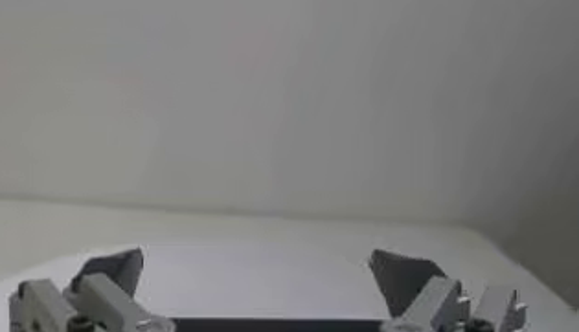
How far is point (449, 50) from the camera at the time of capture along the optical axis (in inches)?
25.29

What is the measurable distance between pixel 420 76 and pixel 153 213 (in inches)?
12.55

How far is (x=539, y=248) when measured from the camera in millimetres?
714

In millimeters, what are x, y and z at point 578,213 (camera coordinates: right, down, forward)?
(319, 51, 708)

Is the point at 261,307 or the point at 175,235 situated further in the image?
the point at 175,235

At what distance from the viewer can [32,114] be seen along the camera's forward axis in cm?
61.3

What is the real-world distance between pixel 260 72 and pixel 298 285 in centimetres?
25.4

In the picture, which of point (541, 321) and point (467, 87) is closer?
point (541, 321)

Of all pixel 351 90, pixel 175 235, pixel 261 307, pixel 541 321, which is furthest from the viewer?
pixel 351 90

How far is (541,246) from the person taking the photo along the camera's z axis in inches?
28.09

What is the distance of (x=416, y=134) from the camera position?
663mm

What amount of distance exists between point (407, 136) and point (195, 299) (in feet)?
1.067

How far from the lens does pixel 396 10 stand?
625 millimetres

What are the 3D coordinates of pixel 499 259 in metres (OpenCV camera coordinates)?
(0.202, 0.090, 0.617)

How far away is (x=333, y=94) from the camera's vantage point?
642mm

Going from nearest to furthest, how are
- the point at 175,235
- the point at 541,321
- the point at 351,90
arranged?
the point at 541,321, the point at 175,235, the point at 351,90

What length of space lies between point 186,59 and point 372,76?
0.643 ft

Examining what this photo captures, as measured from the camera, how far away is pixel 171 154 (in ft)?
2.100

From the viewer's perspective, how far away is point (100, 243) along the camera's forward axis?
0.548 metres

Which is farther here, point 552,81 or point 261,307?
point 552,81

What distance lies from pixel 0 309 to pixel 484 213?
0.519m

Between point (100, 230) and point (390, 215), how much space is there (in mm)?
314

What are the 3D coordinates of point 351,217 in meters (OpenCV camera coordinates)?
(0.067, 0.055, 0.682)
